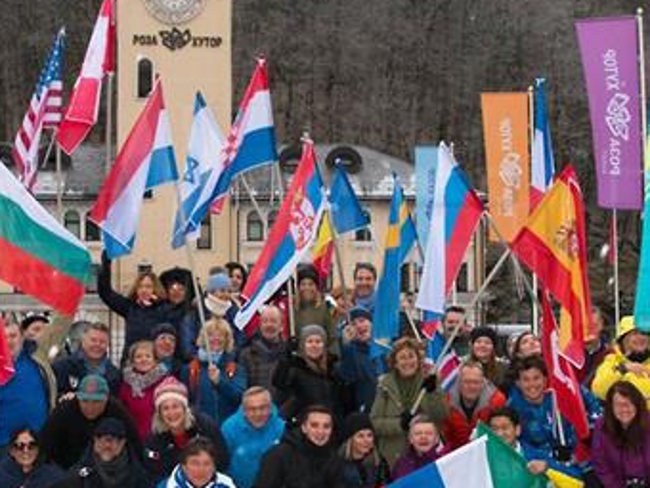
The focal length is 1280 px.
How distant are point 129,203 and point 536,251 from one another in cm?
417

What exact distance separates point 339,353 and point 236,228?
137 feet

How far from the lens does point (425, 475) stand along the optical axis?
896cm

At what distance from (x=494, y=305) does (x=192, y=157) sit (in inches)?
1742

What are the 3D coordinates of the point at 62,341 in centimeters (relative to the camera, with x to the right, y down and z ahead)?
(-230, 86, 1105)

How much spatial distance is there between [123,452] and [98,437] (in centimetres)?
23

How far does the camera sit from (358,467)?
9860 millimetres

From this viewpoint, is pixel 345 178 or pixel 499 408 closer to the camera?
pixel 499 408

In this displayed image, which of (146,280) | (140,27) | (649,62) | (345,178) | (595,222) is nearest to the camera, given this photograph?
(146,280)

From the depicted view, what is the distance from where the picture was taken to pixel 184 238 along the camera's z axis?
41.6 ft

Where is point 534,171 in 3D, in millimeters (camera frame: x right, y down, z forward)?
(2504, -880, 15853)

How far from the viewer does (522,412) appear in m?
10.3

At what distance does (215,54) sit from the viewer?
167 feet

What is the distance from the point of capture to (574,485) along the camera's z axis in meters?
9.50

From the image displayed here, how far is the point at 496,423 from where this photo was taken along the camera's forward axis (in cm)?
956

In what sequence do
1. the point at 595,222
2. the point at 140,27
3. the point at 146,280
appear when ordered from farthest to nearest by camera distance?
1. the point at 595,222
2. the point at 140,27
3. the point at 146,280

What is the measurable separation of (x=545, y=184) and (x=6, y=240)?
24.4 ft

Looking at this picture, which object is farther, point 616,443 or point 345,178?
point 345,178

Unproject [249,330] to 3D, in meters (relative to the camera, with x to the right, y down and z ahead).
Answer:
(-0.69, 0.79, 11.72)

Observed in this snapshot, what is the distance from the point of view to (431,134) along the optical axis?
3127 inches

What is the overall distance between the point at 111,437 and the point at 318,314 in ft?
11.3

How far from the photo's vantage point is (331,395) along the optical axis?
34.4 ft

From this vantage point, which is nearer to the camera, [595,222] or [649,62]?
[595,222]
